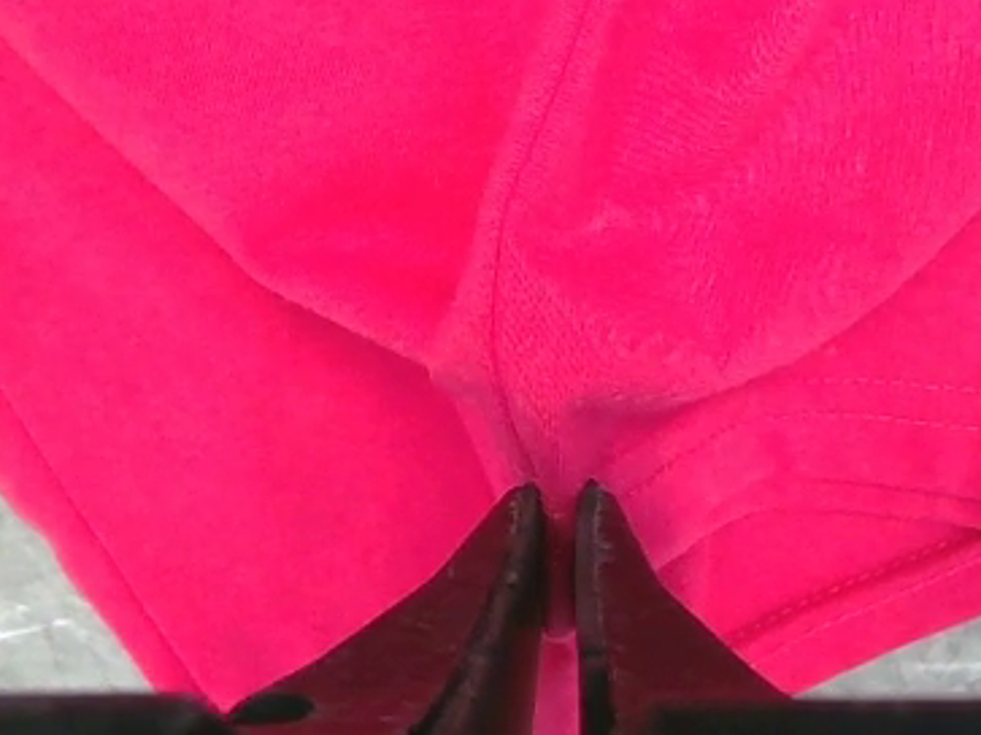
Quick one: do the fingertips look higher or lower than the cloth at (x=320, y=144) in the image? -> lower
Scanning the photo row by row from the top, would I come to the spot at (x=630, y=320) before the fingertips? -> yes
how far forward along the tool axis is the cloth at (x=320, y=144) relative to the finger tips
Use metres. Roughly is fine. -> 0.04 metres
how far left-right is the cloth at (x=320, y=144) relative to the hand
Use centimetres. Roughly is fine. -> 4 centimetres to the left
